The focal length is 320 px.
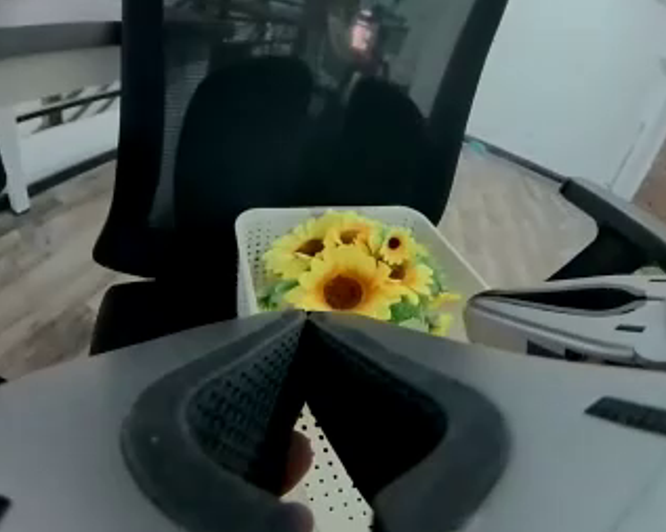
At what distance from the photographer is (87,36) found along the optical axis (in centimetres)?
16.8

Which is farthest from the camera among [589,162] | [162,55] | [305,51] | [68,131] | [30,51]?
[589,162]

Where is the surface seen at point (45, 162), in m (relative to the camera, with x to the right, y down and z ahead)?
(-1.142, -0.318, 0.932)

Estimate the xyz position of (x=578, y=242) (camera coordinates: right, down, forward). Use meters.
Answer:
(1.742, -0.048, 2.033)

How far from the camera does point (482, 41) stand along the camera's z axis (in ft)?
1.141

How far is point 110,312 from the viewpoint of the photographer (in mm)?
334

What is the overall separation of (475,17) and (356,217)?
0.323 m

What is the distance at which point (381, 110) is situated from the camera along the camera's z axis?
13.75 inches

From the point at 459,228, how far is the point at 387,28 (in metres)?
1.509

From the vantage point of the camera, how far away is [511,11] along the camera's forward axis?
204.6cm

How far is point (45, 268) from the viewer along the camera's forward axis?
74.8cm

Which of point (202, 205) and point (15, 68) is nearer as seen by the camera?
point (15, 68)

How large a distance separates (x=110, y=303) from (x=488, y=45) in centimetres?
60.8

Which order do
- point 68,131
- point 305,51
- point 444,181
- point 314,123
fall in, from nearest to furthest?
point 305,51
point 314,123
point 444,181
point 68,131

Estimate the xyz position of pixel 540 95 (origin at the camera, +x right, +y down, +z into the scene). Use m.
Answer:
(2.054, -1.462, 2.468)

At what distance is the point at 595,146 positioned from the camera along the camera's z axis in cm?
263.1

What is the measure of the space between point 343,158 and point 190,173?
0.591 feet

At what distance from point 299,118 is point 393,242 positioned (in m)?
0.165

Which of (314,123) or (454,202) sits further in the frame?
(454,202)

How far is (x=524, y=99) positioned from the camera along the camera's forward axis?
2.536 metres

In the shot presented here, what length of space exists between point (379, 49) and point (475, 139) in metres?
3.092

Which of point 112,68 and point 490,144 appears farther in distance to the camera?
point 490,144

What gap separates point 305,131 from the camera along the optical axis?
0.326m
